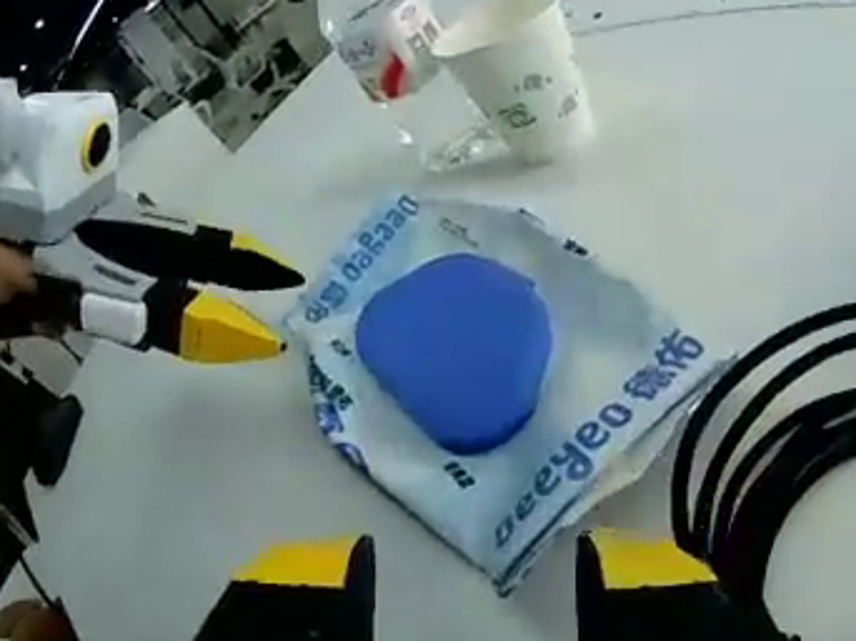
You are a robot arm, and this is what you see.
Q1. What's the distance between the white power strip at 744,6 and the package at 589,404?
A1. About 33.4 centimetres

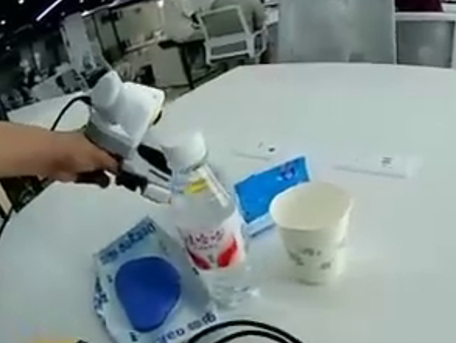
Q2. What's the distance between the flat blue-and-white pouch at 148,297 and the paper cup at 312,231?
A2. About 20.1 centimetres

